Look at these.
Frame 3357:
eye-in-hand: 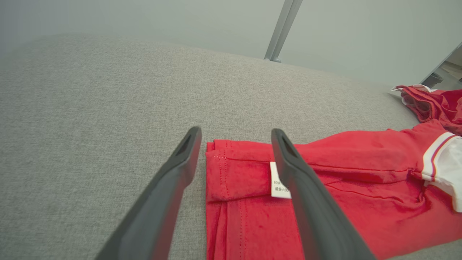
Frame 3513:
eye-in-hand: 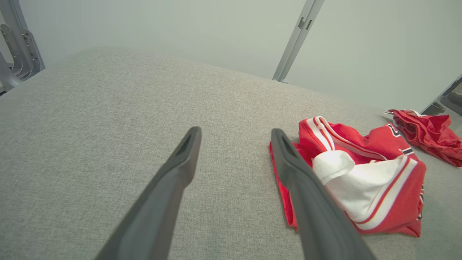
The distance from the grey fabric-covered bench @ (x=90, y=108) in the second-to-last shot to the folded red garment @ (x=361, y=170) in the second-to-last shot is 30 cm.
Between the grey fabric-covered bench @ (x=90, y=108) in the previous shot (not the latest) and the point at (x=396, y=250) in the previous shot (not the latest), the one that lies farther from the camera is the grey fabric-covered bench @ (x=90, y=108) in the previous shot (not the latest).
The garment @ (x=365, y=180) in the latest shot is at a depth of 17 cm.
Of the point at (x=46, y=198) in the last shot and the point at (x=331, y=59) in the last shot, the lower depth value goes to the point at (x=46, y=198) in the last shot.
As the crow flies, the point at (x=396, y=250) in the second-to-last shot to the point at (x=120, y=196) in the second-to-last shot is 25 cm.
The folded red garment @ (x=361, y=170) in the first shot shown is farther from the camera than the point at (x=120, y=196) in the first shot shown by 4 cm.
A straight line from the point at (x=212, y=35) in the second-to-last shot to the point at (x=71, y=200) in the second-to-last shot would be 59 cm long.
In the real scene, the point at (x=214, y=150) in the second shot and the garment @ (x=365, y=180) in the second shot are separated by 17 cm, point to point.
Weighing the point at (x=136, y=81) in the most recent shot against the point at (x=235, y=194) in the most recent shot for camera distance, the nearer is the point at (x=235, y=194) in the most recent shot.
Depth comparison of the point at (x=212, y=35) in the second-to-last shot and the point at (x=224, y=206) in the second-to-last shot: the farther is the point at (x=212, y=35) in the second-to-last shot.
